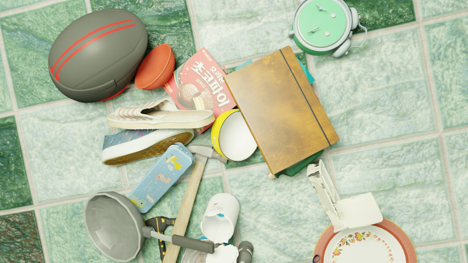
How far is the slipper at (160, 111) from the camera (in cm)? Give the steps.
Edge pixels: (106, 116), (214, 116)
Real size parallel to the image plane: about 23.8 cm
Size in the image = 214 - 106 = 108 px
Focal length: about 340 px
Distance from the camera = focal length * real size / size in the image = 340 * 23.8 / 108 = 74.9 cm
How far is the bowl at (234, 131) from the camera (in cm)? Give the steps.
Edge pixels: (220, 115), (243, 160)
Real size parallel to the image plane: about 11.6 cm
Size in the image = sqrt((243 - 220)^2 + (160 - 115)^2) = 51 px
Distance from the camera = focal length * real size / size in the image = 340 * 11.6 / 51 = 77.3 cm
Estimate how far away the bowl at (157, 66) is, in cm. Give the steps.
Edge pixels: (171, 47), (137, 88)
Real size parallel to the image plane: about 12.2 cm
Size in the image = sqrt((171 - 137)^2 + (88 - 47)^2) = 53 px
Distance from the camera = focal length * real size / size in the image = 340 * 12.2 / 53 = 78.3 cm
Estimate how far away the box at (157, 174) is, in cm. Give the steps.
Edge pixels: (186, 147), (135, 205)
Real size parallel to the image plane: about 17.9 cm
Size in the image = sqrt((186 - 135)^2 + (205 - 147)^2) = 77 px
Distance from the camera = focal length * real size / size in the image = 340 * 17.9 / 77 = 79.0 cm
